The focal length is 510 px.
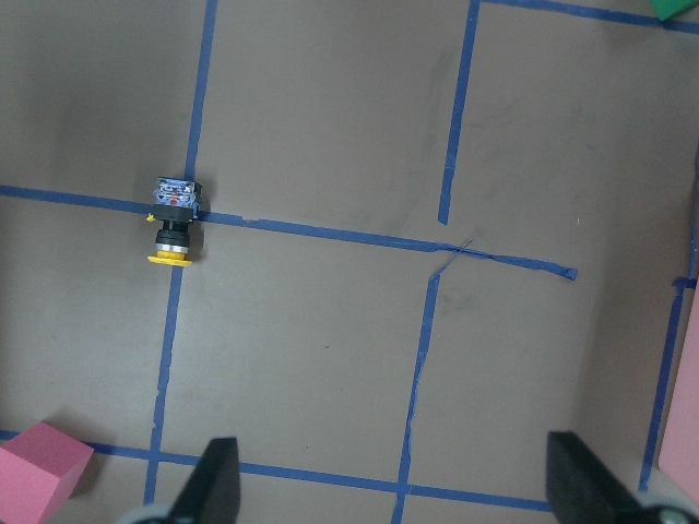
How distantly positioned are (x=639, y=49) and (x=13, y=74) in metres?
0.584

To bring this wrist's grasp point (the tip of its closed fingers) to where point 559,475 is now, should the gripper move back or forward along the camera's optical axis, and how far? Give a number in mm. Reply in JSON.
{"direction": "back", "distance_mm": 25}

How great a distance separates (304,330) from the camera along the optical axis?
1.604ft

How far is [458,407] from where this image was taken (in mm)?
496

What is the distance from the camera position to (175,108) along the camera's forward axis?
1.552 ft

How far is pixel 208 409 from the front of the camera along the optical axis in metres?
0.493

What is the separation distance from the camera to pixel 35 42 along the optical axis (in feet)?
1.533

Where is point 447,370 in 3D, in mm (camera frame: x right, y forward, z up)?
(93, 493, -104)

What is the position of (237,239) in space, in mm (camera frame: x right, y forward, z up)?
(-108, 483, 23)

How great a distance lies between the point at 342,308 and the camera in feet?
1.600

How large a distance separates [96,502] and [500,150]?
52.2 cm

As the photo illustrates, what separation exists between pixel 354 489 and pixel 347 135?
34.4 cm

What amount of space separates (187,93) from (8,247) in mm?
225

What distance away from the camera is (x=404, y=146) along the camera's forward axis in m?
0.477

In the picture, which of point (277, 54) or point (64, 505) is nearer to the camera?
point (277, 54)

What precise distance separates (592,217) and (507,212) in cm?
8.2

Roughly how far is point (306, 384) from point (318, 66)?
302 mm

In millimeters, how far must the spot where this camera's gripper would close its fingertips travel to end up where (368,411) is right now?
345

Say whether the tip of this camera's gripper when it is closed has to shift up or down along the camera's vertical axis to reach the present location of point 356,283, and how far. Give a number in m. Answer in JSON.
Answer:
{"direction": "up", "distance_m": 0.039}

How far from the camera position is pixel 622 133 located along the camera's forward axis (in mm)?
477

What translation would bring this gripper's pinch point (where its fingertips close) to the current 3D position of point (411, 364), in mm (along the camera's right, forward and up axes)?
(46, 332, -40)

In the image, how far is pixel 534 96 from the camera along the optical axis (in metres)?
0.474

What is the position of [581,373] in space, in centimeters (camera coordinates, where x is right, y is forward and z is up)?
(22.5, 49.4, -10.8)
